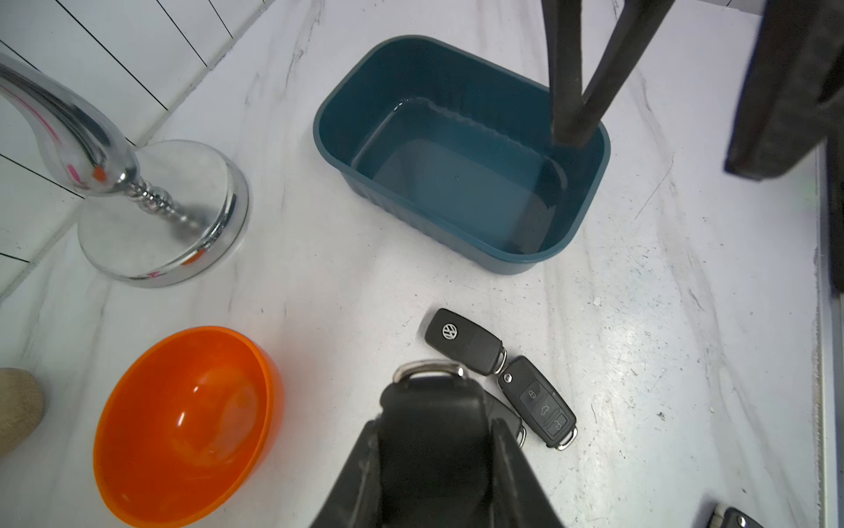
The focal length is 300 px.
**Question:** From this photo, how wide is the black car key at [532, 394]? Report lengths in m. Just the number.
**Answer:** 0.033

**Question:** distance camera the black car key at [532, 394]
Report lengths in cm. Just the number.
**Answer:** 22.8

